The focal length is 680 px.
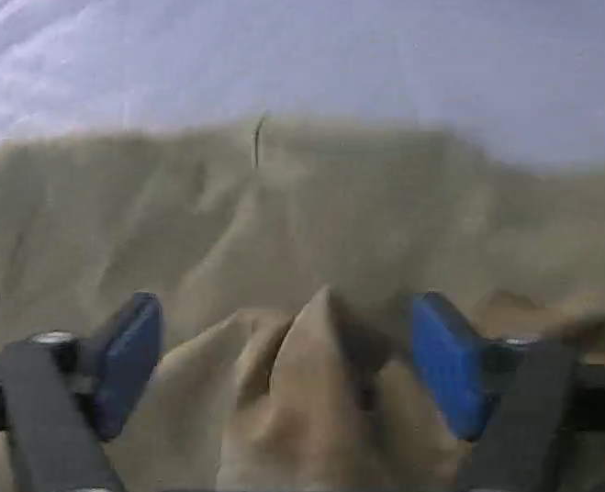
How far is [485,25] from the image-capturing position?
252 millimetres

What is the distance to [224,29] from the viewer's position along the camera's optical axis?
305 mm

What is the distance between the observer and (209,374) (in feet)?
0.640

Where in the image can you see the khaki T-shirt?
[370, 228]

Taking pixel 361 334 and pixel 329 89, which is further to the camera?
pixel 329 89

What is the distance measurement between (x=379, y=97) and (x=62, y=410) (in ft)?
0.687

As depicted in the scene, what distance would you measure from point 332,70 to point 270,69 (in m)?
0.030

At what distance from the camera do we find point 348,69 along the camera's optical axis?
0.889ft

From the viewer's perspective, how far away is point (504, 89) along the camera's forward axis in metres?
0.240

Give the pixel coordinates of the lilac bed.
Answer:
(131, 26)

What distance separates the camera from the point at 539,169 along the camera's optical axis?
0.225m

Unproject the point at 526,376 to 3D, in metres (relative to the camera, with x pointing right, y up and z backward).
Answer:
(0.028, -0.017, -0.083)

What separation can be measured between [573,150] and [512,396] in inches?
6.58

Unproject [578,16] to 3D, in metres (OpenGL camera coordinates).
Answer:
(0.108, 0.085, -0.236)

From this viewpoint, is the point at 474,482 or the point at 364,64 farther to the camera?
the point at 364,64

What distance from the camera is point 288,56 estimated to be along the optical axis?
28.6 centimetres

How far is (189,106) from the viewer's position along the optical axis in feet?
0.978

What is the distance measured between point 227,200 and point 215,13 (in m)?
0.133

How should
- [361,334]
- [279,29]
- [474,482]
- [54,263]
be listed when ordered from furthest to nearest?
1. [279,29]
2. [54,263]
3. [361,334]
4. [474,482]
